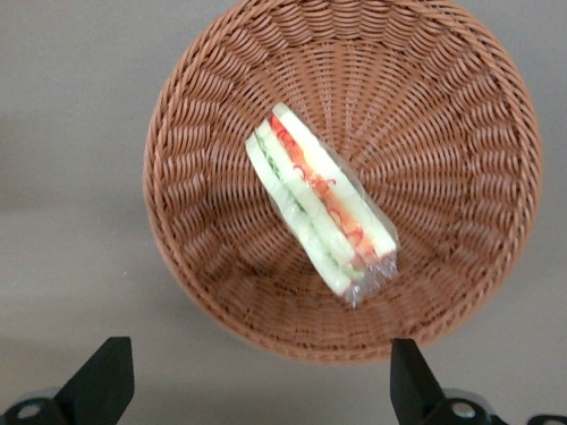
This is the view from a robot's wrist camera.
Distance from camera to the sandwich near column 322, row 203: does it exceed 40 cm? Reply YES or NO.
NO
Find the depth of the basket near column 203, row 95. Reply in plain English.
I'd estimate 33.5 cm.
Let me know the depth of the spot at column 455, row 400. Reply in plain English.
Roughly 10.7 cm from the viewpoint.
